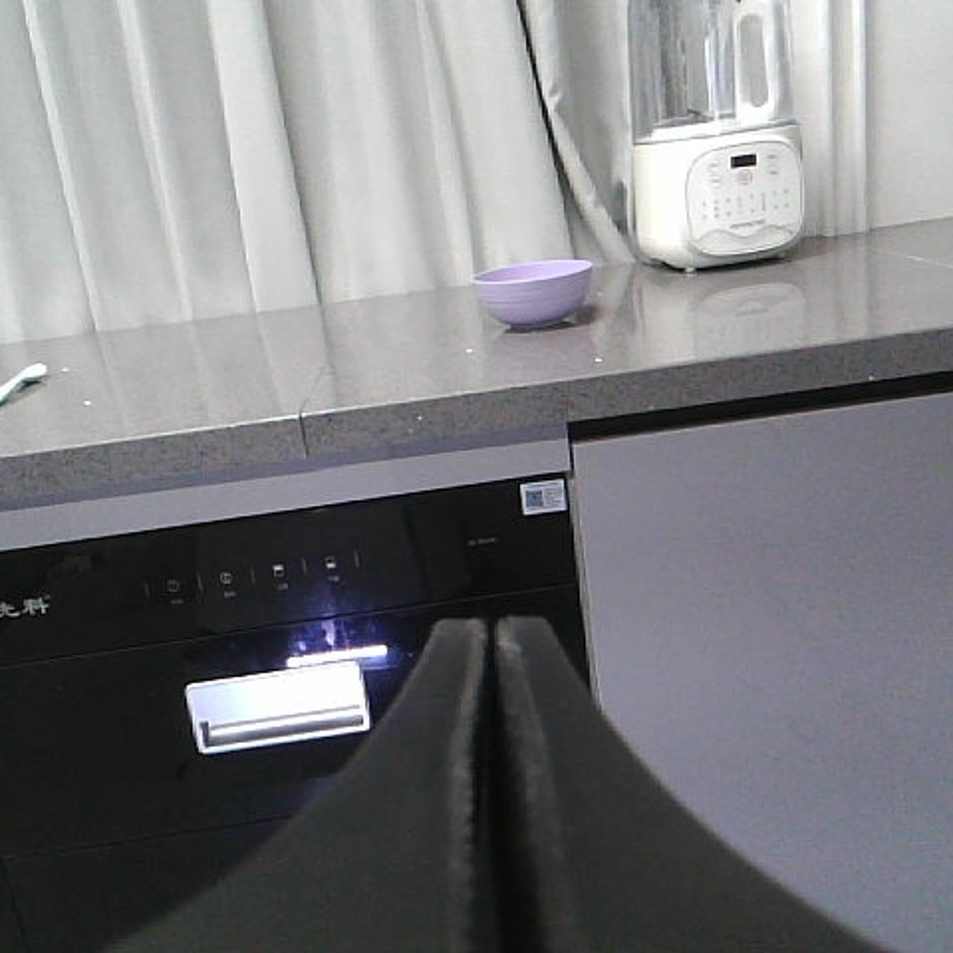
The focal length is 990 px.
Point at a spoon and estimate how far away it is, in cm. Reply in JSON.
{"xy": [32, 372], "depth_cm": 113.4}
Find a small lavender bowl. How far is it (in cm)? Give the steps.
Pixel: (531, 292)
Opposite edges: (477, 293), (586, 293)
Apparent span = 586 - 477 = 109 px
Actual span ≈ 11.5 cm
Depth = focal length · actual span / apparent span = 990 · 11.5 / 109 = 104.4 cm
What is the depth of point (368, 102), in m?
1.391
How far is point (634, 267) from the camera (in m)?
1.418
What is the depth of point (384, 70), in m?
1.375
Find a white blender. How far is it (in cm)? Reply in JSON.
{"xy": [717, 159], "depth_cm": 122.1}
